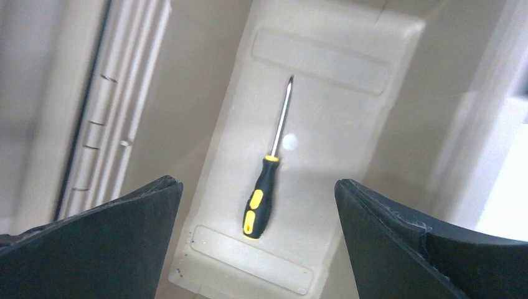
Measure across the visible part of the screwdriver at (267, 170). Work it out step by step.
Physical size ~ 20.2 cm
Opposite edges: (251, 238), (291, 75)
Size in the image = sqrt((291 - 251)**2 + (238 - 75)**2) = 168 px
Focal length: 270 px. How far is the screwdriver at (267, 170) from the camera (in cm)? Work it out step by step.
Distance = focal length * physical size / size in the image = 270 * 20.2 / 168 = 32.5 cm
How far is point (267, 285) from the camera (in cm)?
34.5
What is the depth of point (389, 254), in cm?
8.8
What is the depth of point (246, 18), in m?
0.32
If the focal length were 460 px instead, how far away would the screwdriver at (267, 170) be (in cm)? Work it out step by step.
Distance = focal length * physical size / size in the image = 460 * 20.2 / 168 = 55.3 cm
